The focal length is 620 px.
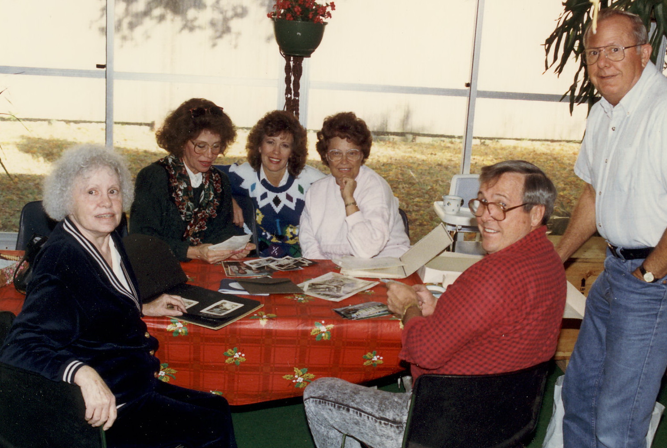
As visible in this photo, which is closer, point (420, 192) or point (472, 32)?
point (472, 32)

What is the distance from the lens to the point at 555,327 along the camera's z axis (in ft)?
5.70

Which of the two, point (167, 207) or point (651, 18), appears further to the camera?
point (651, 18)

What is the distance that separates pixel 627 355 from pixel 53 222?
2402 millimetres

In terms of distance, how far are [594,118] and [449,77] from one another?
13.1 ft

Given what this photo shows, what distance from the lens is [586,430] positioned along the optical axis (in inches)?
86.5

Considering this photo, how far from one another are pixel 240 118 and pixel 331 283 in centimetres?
321

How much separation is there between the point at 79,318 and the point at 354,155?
1.80 m

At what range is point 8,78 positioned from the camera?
17.6 ft

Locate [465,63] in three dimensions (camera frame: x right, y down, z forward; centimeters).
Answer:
(132, -160, 618)

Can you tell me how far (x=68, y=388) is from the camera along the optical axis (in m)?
1.48

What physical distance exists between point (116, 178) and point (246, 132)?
4.27 metres

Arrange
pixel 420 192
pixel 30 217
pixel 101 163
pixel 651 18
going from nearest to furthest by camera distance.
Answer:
pixel 101 163 < pixel 30 217 < pixel 651 18 < pixel 420 192

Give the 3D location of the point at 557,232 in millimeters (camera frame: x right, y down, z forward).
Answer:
(2245, 89, 6244)

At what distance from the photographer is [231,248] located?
2.75 metres

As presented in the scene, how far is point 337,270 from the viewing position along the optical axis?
2.71 meters

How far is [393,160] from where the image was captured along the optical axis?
723 cm

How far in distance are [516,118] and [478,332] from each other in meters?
5.20

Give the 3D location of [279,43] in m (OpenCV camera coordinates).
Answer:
(-0.36, -1.20, 4.16)

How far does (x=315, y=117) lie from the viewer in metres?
5.61

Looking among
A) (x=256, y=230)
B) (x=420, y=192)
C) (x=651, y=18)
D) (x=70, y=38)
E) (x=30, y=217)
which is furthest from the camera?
(x=420, y=192)

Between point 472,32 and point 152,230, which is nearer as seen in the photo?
point 152,230

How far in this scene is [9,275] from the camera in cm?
226
